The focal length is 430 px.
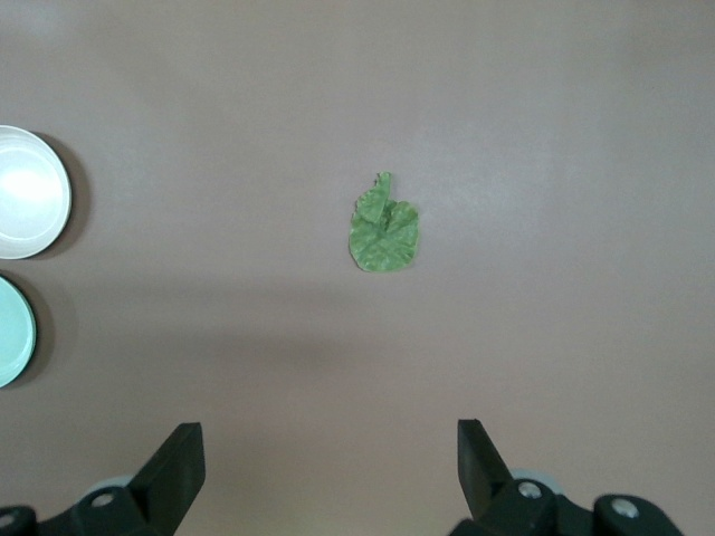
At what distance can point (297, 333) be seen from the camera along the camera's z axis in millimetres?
659

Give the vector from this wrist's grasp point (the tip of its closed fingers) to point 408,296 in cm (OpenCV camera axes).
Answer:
(8.2, -2.0, 48.2)

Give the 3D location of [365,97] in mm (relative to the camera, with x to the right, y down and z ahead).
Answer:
(8, -249, 624)

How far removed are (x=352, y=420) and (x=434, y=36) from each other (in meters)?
0.579

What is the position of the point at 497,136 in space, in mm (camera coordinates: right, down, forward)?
(197, -191, 618)

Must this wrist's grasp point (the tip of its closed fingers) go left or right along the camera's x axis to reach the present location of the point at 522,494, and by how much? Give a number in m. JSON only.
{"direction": "right", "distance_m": 0.050}

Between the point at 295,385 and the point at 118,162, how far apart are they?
17.09 inches

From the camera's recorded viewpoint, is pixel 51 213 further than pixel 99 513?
Yes

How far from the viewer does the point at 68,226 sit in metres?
0.665

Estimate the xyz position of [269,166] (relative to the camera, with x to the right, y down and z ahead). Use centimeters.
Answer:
(-13.4, -15.2, 64.0)

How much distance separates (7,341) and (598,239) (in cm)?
91.1

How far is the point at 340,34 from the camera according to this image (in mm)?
618

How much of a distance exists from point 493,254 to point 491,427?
263mm

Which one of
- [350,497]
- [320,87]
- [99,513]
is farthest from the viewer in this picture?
[350,497]

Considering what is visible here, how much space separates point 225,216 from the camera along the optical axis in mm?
650

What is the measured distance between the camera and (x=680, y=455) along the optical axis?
64.3cm

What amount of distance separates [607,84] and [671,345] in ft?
1.280

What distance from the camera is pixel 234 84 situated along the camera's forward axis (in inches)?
24.90

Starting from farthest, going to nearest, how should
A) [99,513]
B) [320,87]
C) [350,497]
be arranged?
[350,497] → [320,87] → [99,513]

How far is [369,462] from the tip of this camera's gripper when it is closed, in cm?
56.1

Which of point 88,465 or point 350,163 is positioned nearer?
point 350,163

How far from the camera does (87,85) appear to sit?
0.644 m

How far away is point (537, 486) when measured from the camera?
0.344ft

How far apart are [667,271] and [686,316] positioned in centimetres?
7.2

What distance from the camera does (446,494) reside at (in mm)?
668

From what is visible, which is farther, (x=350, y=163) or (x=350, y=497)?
(x=350, y=497)

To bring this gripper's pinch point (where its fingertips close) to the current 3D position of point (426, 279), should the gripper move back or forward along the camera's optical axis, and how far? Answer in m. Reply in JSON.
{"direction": "forward", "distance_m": 0.478}
